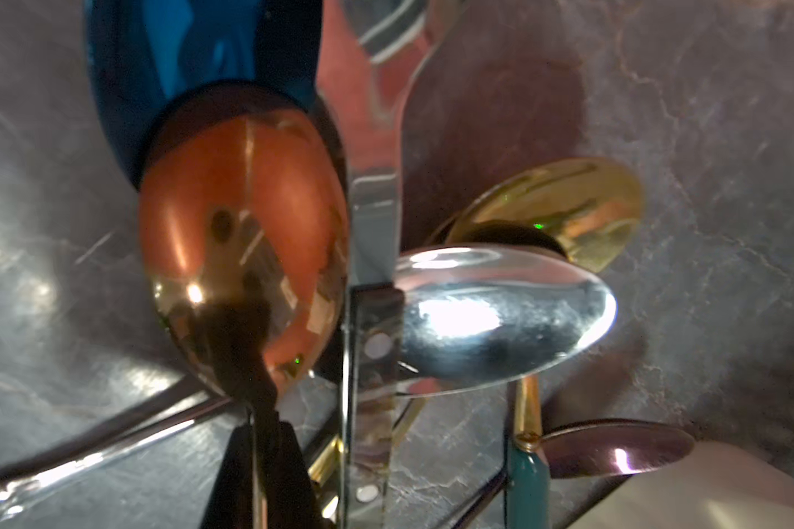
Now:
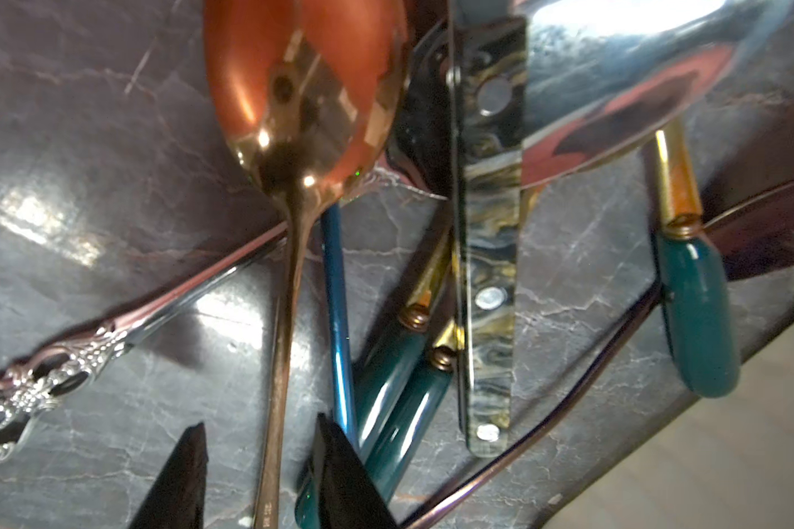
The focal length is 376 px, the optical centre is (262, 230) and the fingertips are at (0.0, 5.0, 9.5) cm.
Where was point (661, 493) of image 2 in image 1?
out of view
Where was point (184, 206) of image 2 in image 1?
[107, 368]
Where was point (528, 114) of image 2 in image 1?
[404, 360]
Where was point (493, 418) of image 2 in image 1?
out of view
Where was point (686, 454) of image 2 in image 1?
out of view
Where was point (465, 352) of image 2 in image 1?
out of view
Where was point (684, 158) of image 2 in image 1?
[534, 391]
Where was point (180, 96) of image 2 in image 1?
[132, 274]
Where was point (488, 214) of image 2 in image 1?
[369, 429]
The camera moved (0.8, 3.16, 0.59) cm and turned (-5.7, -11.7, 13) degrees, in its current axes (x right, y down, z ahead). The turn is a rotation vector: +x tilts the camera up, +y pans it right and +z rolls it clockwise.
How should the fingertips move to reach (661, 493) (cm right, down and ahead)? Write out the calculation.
Same point in image 1: out of view, so can't triangulate
Depth by eye ≈ 14.4 cm
Right of the camera ≈ 15.4 cm
Down from the camera ≈ 9.5 cm
From the fingertips = (right, down, depth) − fingertips = (15.4, 9.5, 14.4) − (0.0, 5.0, 9.5) = (15.4, 4.5, 4.9) cm
Is that point where the fingertips would close? no
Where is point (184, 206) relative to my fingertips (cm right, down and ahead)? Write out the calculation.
Same point in image 1: (107, 368)
Lens distortion: small
Corrected for the turn = (107, 368) rotated by (5.7, 11.7, -13) degrees = (221, 341)
Disparity in y = 341 − 206 = 135 px
Pixels from centre = 341 − 230 = 111 px
Depth = (focal length × move down − pixels from centre × move ahead) ÷ disparity = (376 × 3.16 − 111 × 0.59) ÷ 135 = (1188.16 − 65.49) ÷ 135 = 1122.67 ÷ 135 = 8.3 cm
Right of the camera = (x − centre x) × depth ÷ focal length = (184 − 262) × 8.3 ÷ 376 = -1.7 cm
Down from the camera = (y − centre y) × depth ÷ focal length = (206 − 230) × 8.3 ÷ 376 = -0.5 cm
From the fingertips = (right, down, depth) − fingertips = (-1.7, -0.5, 8.3) − (0.0, 5.0, 9.5) = (-1.7, -5.5, -1.2) cm
Is that point where the fingertips would close? no
